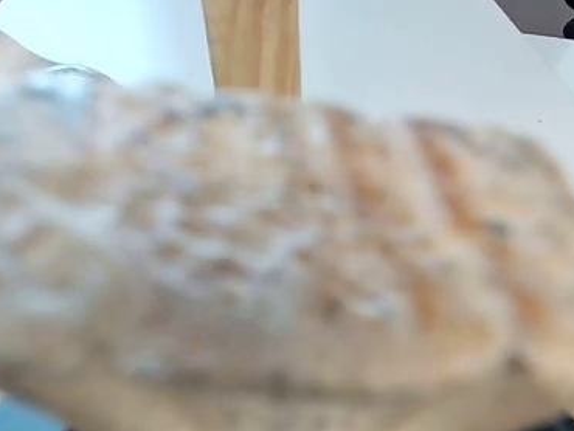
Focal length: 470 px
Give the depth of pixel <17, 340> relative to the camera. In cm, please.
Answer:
5.0 centimeters
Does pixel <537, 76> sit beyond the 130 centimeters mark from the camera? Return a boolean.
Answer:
False
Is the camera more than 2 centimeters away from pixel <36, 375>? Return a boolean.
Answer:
True
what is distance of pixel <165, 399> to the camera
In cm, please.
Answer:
5.3 centimeters
